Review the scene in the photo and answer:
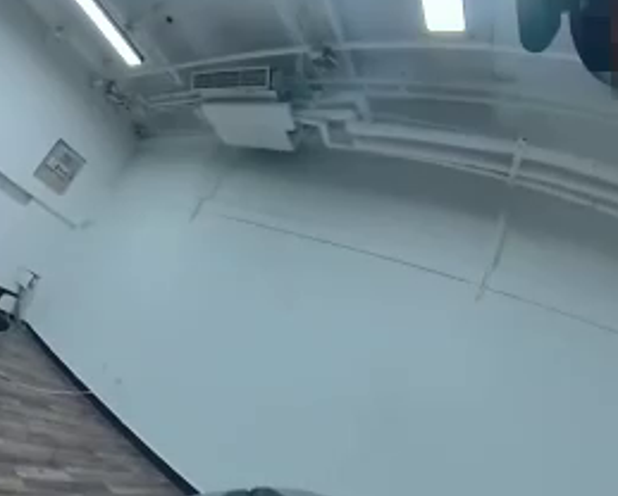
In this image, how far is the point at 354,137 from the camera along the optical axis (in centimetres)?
295.0

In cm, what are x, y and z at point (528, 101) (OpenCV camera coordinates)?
(168.0, -114.6, 256.6)

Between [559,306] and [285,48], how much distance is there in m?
2.717

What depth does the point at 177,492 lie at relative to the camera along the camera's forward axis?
2220 mm

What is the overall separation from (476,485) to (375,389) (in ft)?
2.927

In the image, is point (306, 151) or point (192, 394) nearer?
point (192, 394)

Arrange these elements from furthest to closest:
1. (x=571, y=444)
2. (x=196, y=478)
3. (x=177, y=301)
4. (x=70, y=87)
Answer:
(x=70, y=87)
(x=177, y=301)
(x=196, y=478)
(x=571, y=444)

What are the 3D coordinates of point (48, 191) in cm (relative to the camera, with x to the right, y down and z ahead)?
(-340.2, -86.0, 405.2)

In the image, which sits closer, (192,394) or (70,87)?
(192,394)

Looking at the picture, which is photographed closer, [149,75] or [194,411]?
[194,411]

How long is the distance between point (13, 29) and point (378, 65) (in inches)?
164.81

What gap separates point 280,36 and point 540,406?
3695 millimetres

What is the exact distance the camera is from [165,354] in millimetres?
2983

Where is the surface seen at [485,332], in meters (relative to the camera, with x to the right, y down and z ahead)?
(1.226, 0.549, 2.348)

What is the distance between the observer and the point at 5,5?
9.945ft

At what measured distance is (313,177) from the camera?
3.550 metres

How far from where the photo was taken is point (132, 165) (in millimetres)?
4839

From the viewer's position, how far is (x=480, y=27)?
2.532 metres

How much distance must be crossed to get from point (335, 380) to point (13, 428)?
7.272 feet

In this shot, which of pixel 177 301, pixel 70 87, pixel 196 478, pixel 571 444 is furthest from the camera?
pixel 70 87

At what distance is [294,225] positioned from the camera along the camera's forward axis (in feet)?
10.843

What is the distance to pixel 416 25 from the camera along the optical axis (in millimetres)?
2715

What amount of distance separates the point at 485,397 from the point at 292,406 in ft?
4.354
